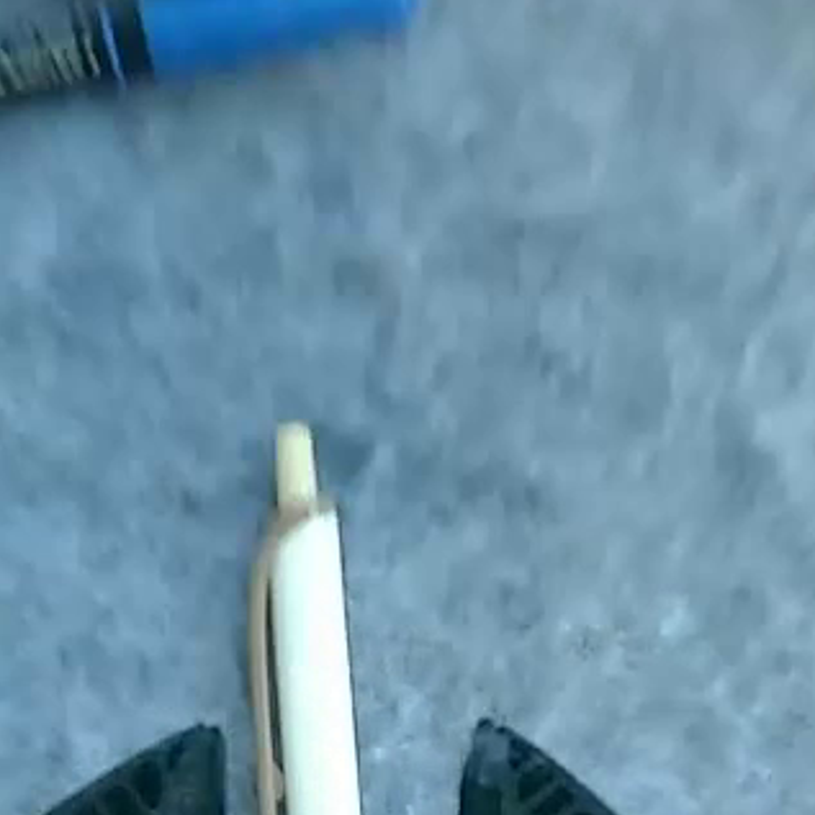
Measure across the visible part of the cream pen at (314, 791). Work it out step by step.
True span ≈ 1.5 cm
Edge pixels: (258, 796), (358, 788)
Span in pixels = √((358 − 258)² + (796 − 788)²) = 100 px
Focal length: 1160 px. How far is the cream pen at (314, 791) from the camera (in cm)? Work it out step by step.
Distance = focal length × true span ÷ span in pixels = 1160 × 1.5 ÷ 100 = 17.4 cm
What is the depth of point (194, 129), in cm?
17.5
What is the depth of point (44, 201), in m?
0.17
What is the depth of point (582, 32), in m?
0.17
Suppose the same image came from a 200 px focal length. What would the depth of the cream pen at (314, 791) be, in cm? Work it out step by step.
Distance = focal length × true span ÷ span in pixels = 200 × 1.5 ÷ 100 = 3.0 cm
